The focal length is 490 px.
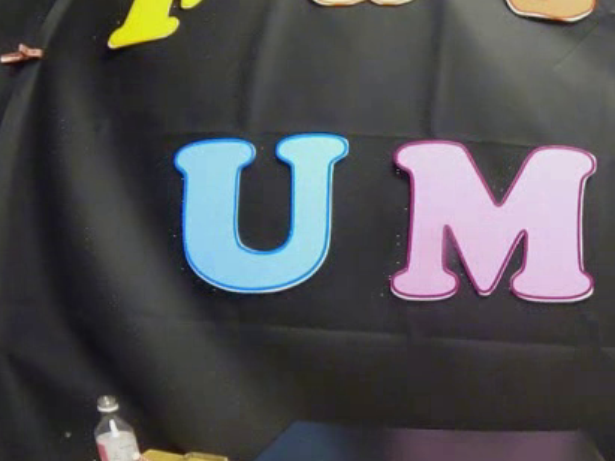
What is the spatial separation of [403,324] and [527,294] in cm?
22.6

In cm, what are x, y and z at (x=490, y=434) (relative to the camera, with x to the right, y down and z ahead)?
(16.6, 22.4, 40.6)

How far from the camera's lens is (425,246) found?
2.691ft

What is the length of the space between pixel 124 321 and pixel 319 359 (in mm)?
381

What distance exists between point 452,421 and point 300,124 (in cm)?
67.2

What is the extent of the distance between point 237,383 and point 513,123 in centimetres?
73.5

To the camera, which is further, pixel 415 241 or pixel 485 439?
pixel 415 241

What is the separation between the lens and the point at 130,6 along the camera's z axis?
3.349ft

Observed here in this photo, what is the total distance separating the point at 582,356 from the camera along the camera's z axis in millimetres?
737

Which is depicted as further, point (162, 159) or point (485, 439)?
point (162, 159)

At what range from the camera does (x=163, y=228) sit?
91.7 centimetres

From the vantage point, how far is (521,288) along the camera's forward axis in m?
0.777

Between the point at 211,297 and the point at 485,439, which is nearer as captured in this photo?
the point at 485,439

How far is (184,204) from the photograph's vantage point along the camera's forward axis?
2.998ft

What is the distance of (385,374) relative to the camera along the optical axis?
806 mm

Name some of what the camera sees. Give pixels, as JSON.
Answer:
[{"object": "clear bottle", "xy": [121, 460]}]

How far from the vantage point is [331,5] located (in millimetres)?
917

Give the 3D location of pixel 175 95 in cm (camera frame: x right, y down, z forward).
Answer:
(-28.5, -31.7, 95.0)
